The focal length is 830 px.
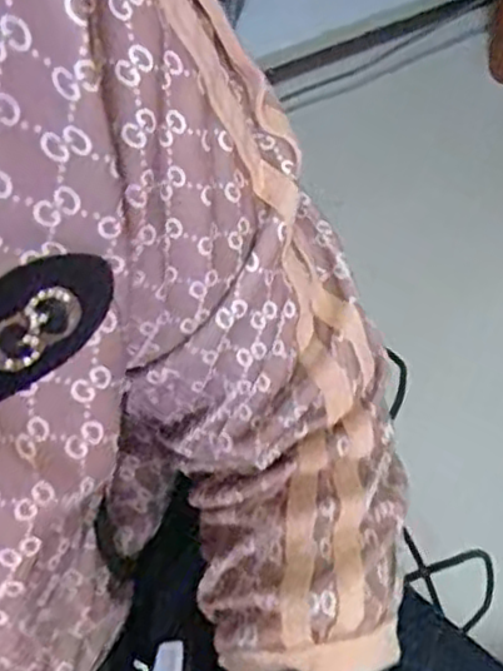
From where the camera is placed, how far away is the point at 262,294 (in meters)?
0.269

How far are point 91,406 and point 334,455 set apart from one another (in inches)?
5.05

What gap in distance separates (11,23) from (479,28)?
1.074m

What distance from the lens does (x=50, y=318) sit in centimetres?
19.7

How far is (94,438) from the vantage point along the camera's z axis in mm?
222

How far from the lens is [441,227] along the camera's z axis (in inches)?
58.44

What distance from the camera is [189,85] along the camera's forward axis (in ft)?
0.698

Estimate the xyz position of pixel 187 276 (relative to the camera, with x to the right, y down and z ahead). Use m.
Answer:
(-0.018, -0.018, 0.246)

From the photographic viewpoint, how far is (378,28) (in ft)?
4.044

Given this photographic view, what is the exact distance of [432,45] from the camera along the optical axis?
117.8cm

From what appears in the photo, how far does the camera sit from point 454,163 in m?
1.357

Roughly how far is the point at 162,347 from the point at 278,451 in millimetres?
78

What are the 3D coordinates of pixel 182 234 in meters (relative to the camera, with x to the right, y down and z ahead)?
(-0.019, -0.029, 0.236)

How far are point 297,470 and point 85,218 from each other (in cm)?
16.6

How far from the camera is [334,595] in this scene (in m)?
0.320

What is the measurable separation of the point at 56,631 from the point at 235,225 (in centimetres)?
17.0

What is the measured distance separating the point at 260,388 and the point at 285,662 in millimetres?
102

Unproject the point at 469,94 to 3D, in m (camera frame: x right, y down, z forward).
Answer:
(0.329, -0.362, 1.199)
